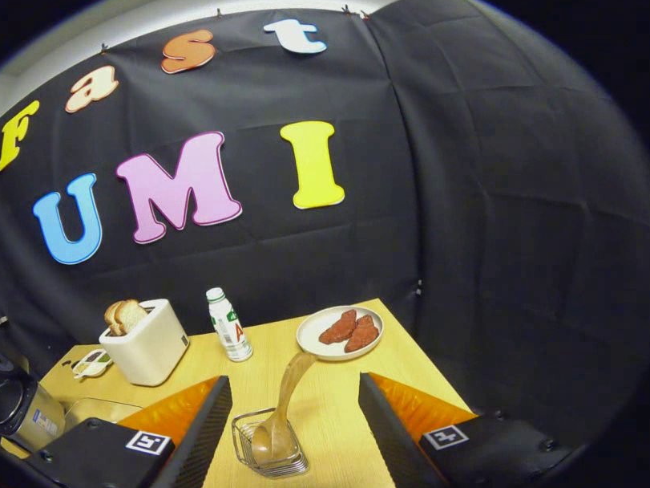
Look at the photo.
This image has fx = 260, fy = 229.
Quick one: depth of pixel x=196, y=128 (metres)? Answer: 0.644
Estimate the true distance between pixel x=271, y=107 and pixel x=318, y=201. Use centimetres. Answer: 37.6
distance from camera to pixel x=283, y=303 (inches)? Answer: 31.7
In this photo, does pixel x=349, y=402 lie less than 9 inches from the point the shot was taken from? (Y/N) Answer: N
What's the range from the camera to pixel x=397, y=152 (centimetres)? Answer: 82.8
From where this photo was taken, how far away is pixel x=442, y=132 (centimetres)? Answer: 72.9
